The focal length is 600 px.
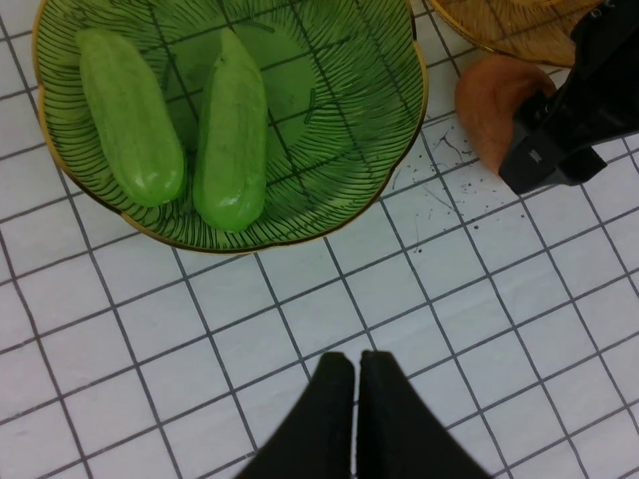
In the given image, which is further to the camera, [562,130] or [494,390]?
[494,390]

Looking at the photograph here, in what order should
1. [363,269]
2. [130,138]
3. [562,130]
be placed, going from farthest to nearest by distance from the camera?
[363,269] > [130,138] > [562,130]

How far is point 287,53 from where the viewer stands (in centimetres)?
44.0

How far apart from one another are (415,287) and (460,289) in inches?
1.30

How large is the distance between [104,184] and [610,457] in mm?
381

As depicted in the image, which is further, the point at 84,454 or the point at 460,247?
the point at 460,247

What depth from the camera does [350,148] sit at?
1.398 ft

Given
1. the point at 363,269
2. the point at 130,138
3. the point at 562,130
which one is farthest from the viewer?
the point at 363,269

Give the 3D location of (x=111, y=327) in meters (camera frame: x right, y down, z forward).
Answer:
(-0.133, 0.057, 0.391)

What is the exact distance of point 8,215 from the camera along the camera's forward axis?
0.40m

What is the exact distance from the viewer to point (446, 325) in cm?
41.2

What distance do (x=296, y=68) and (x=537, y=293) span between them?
23.7 cm

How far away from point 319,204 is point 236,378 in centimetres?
12.8

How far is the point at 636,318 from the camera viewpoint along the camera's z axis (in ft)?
1.40

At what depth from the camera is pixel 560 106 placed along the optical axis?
1.054 feet

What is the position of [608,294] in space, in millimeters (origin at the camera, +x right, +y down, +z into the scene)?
(210, 40, 428)

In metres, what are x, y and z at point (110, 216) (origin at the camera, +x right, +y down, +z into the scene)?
(-0.138, -0.015, 0.406)

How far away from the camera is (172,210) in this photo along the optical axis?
0.39 meters

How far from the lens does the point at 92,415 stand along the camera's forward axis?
38.0 centimetres

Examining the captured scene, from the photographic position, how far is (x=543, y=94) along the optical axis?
38.7 cm

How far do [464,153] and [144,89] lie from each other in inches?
8.85

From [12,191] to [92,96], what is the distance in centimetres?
8.7

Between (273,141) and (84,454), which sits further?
(273,141)
